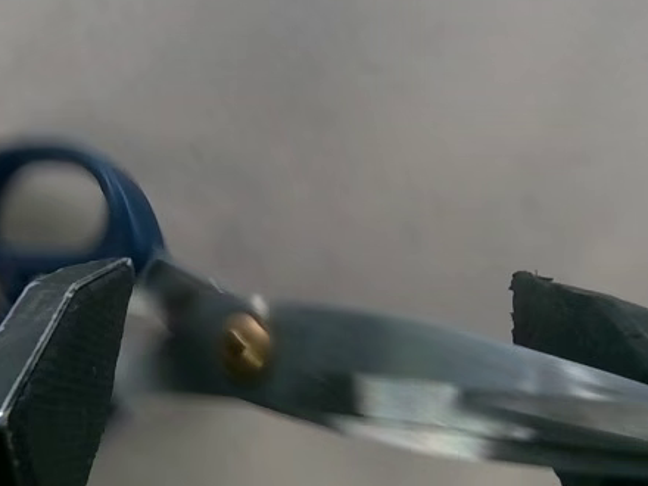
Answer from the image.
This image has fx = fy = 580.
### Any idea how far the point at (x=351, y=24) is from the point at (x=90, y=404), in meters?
0.11 meters

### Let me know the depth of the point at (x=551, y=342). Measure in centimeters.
10 centimeters

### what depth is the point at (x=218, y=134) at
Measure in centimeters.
14 centimeters

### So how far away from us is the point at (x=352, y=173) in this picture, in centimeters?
14 centimeters

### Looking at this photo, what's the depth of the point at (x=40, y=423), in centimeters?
6 centimeters

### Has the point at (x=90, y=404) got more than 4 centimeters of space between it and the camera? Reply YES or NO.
YES

